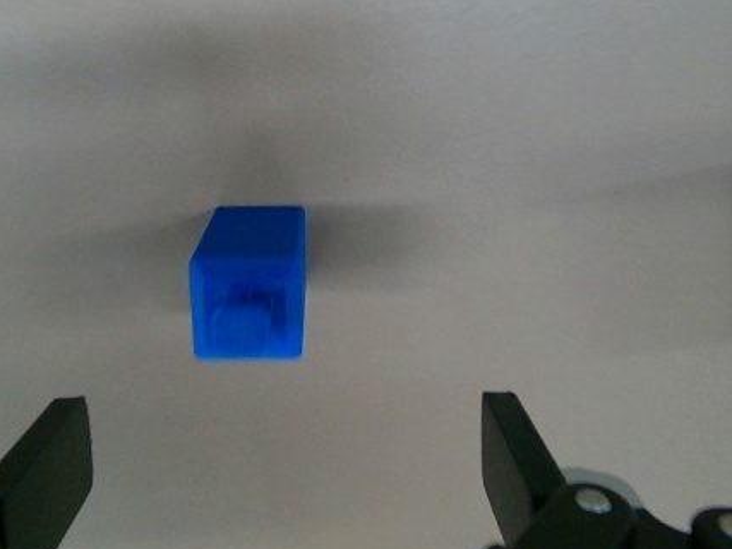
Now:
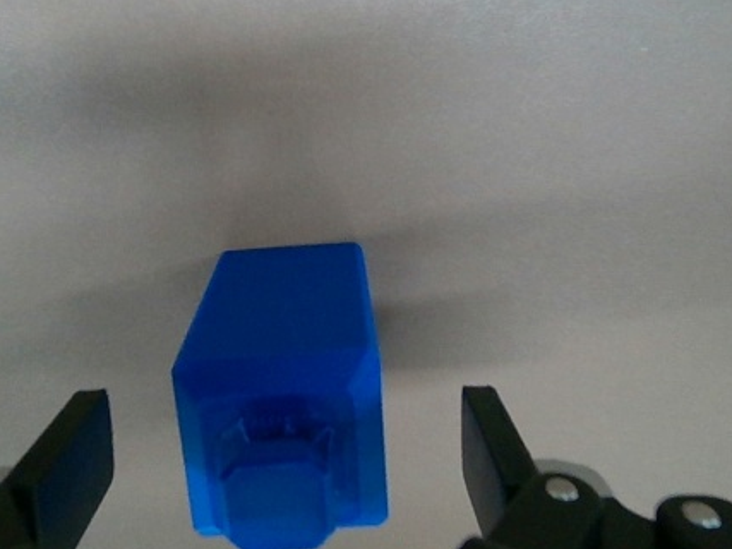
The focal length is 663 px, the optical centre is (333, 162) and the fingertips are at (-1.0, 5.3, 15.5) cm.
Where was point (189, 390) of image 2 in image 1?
[198, 270]
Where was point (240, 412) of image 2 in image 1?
[226, 286]
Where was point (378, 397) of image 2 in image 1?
[300, 286]
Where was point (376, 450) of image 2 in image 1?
[298, 314]
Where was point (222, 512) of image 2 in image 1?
[211, 334]
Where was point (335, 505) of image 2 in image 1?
[272, 338]
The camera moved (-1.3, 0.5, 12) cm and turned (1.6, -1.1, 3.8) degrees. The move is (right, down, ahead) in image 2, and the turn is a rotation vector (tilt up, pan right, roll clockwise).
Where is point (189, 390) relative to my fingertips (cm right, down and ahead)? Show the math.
In image 1: (198, 270)
Lens distortion: small
With the camera's turn undone = (198, 270) rotated by (-1.6, 1.1, -3.8) degrees = (219, 297)
Shift in y = 297 − 390 = -93 px
Pixels from centre = 297 − 162 = 135 px
Depth = (focal length × move down − pixels from centre × move ahead) / shift = (663 × 0.5 − 135 × 12) / (-93) = (331.5 − 1620) / (-93) = -1288.5 / (-93) = 13.9 cm
Right of the camera = (x − centre x) × depth / focal length = (189 − 333) × 13.9 / 663 = -3.0 cm
Down from the camera = (y − centre y) × depth / focal length = (390 − 162) × 13.9 / 663 = 4.8 cm
Offset = (right, down, depth) − fingertips = (-3.0, 4.8, 13.9) − (-1.0, 5.3, 15.5) = (-2.0, -0.5, -1.6) cm
Between the fingers? maybe
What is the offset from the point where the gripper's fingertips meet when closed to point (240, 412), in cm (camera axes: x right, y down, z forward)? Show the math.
In image 1: (226, 286)
Lens distortion: small
With the camera's turn undone = (226, 286) rotated by (-1.6, 1.1, -3.8) degrees = (248, 311)
Shift in y = 311 − 412 = -101 px
Pixels from centre = 311 − 162 = 149 px
Depth = (focal length × move down − pixels from centre × move ahead) / shift = (663 × 0.5 − 149 × 12) / (-101) = (331.5 − 1788) / (-101) = -1456.5 / (-101) = 14.4 cm
Right of the camera = (x − centre x) × depth / focal length = (240 − 333) × 14.4 / 663 = -2.0 cm
Down from the camera = (y − centre y) × depth / focal length = (412 − 162) × 14.4 / 663 = 5.4 cm
Offset = (right, down, depth) − fingertips = (-2.0, 5.4, 14.4) − (-1.0, 5.3, 15.5) = (-1.0, 0.1, -1.1) cm
Between the fingers? yes
